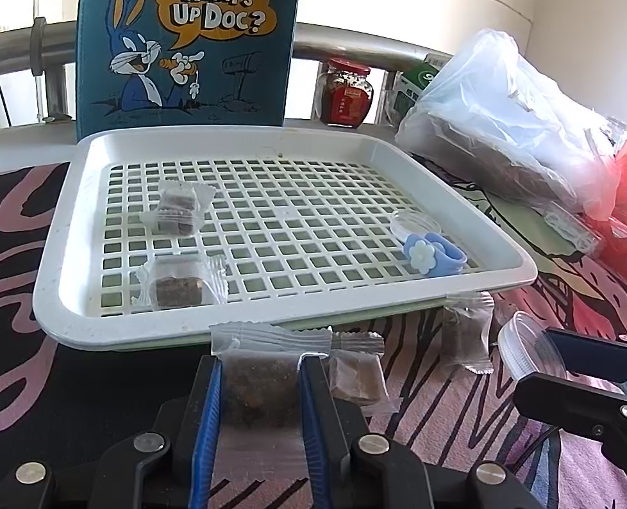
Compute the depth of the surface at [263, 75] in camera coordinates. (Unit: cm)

around 44.1cm

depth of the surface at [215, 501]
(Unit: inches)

around 4.9in

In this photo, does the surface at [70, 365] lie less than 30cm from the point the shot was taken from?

yes

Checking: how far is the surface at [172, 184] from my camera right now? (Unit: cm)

around 25.2cm

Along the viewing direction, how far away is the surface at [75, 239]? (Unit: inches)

around 7.4in

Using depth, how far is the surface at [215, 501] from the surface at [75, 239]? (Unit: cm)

around 15.3cm

